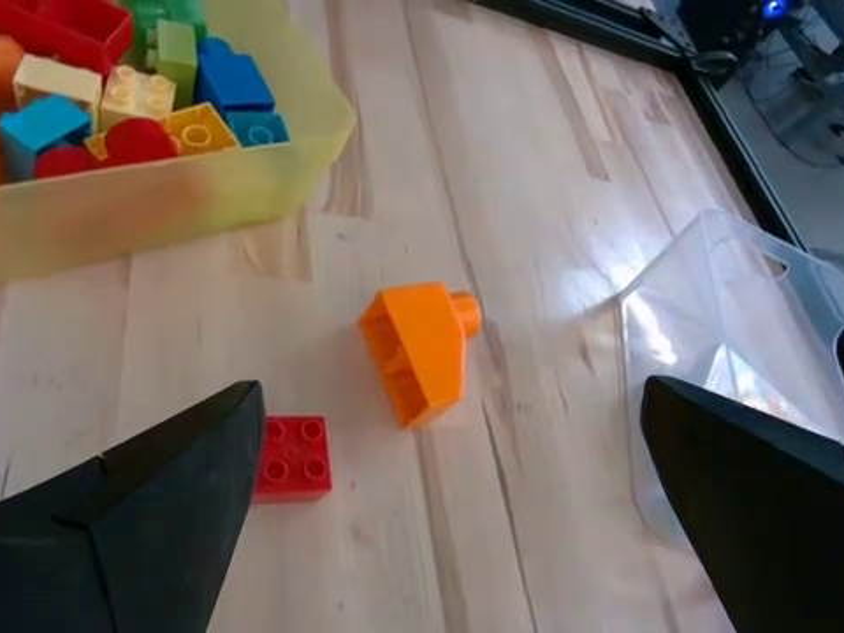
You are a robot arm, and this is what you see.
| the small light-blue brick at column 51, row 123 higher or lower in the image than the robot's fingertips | higher |
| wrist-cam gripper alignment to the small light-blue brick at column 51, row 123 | 0.168 m to the left / 0.046 m up |
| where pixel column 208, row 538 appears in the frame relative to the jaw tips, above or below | below |
